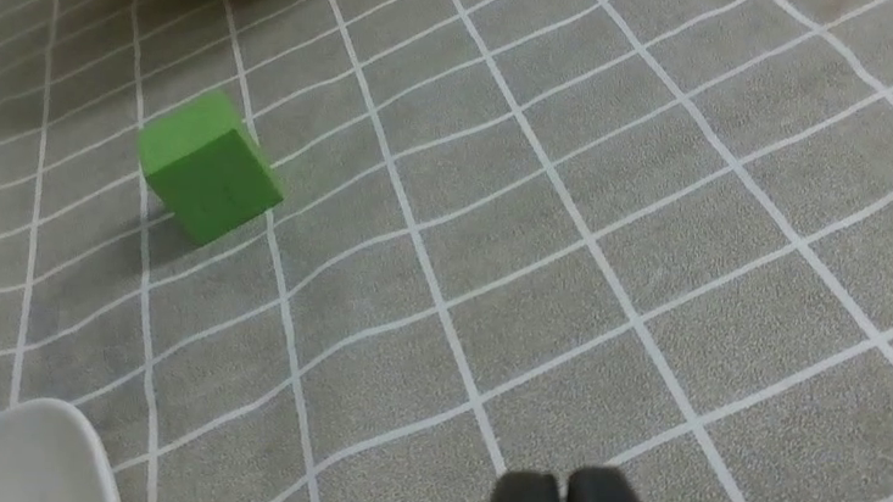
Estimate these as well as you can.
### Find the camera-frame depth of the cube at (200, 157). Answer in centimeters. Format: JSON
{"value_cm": 38.4}

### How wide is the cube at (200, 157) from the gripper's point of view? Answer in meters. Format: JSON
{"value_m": 0.038}

